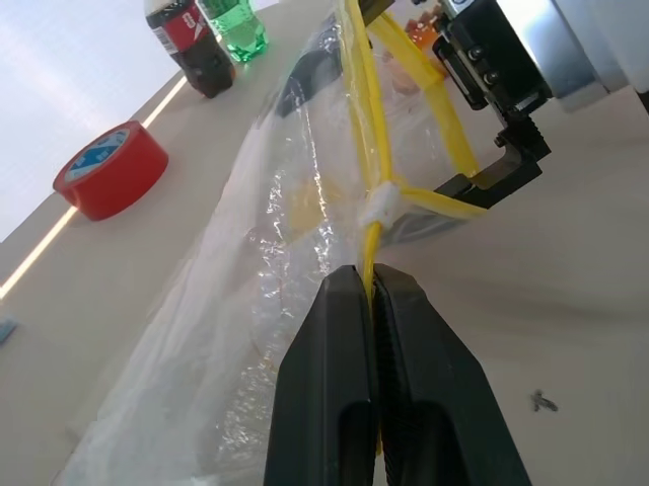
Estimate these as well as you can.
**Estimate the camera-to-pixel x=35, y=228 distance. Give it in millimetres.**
519

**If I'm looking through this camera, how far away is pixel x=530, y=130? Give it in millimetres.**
142

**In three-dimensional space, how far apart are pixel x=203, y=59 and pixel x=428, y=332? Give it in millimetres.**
545

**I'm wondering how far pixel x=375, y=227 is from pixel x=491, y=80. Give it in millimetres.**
74

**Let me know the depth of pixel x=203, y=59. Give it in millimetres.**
516

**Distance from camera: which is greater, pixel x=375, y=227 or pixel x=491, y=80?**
pixel x=491, y=80

